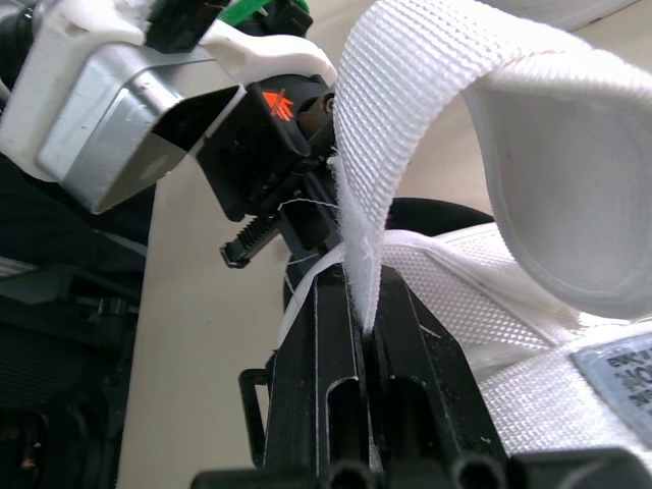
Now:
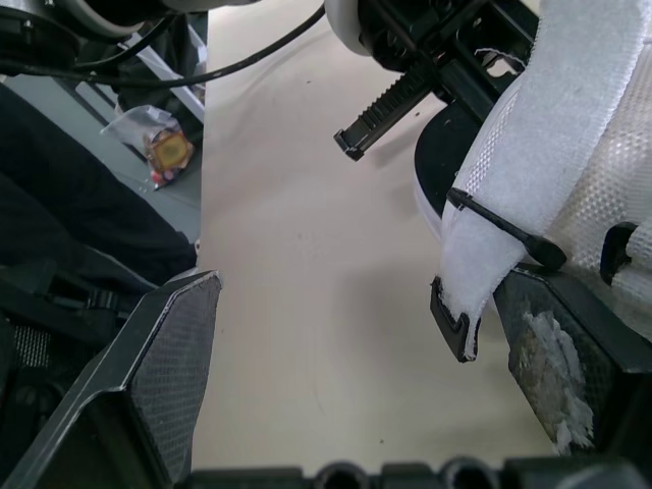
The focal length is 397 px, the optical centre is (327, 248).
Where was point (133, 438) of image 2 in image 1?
on the gripper
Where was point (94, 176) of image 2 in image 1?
hidden
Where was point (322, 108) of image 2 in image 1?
hidden
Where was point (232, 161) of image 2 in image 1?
[174, 231]
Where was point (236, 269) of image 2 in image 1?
[162, 344]
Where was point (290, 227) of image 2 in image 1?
[204, 310]
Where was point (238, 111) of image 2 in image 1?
[185, 177]
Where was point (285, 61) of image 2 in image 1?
hidden
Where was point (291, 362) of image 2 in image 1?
[186, 439]
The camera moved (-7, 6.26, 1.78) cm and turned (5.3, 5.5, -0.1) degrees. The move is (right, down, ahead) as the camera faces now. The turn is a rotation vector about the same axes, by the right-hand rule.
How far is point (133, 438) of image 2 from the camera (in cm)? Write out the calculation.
Same point in image 1: it moves with the camera, so can't triangulate
Estimated depth: about 6.2 cm
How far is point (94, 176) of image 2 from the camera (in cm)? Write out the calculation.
Same point in image 1: hidden, so can't triangulate
Estimated depth: about 83.5 cm
